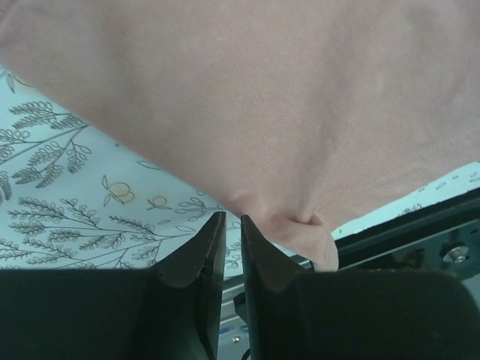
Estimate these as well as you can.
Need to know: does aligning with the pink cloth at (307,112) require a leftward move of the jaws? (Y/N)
N

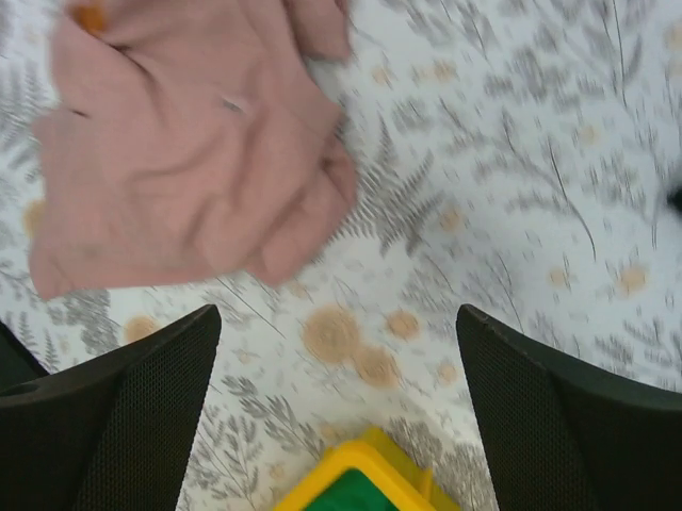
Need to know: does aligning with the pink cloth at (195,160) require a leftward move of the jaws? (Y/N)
Y

